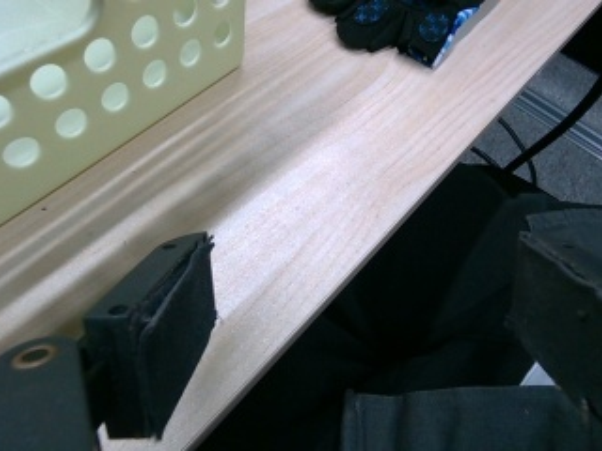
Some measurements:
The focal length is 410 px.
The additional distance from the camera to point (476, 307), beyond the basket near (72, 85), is 14.2 cm.
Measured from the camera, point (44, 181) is 13.0 cm away.
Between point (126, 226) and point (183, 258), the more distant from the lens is point (126, 226).
